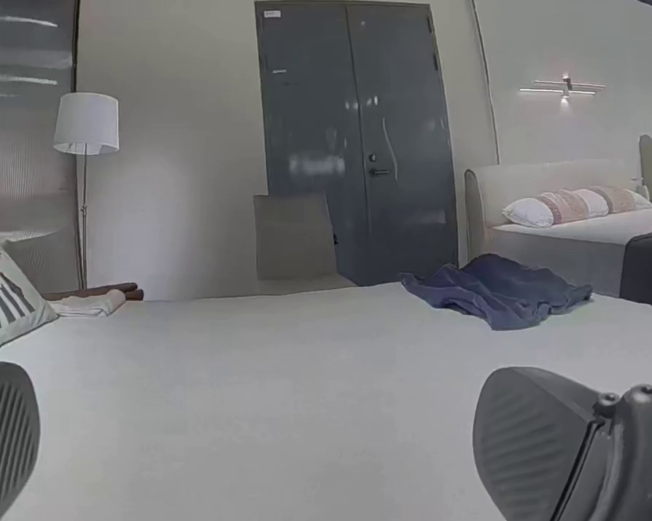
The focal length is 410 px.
Input: Given 90 centimeters, is point 377,293 nearer the camera than that?
A) No
B) Yes
Output: A) No
Input: Point 283,427 is how far from the camera?
A) 110 centimeters
B) 77 centimeters
C) 37 centimeters
D) 53 centimeters
Output: D) 53 centimeters
Input: I need to know if point 460,49 is closer than 700 centimeters to the camera.
A) Yes
B) No
Output: A) Yes
Input: nearer the camera? point 550,222 or point 548,166
A) point 550,222
B) point 548,166
Output: A) point 550,222
